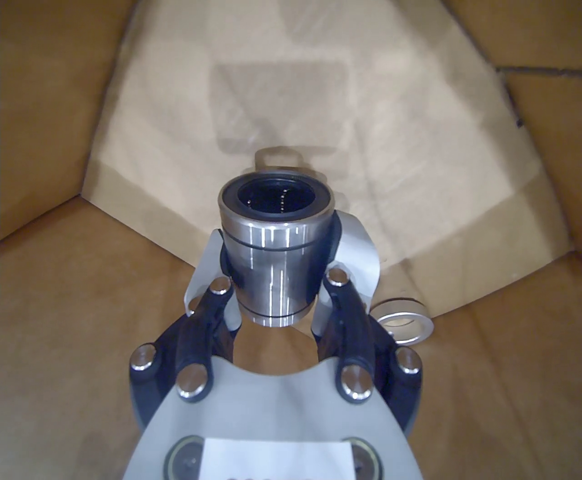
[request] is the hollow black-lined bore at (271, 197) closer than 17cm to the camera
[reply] Yes
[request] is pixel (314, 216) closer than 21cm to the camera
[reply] Yes
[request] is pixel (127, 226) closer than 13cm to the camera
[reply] No
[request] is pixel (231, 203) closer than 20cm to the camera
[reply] Yes
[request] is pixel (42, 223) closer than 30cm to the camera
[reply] Yes
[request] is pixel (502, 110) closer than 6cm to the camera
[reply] No
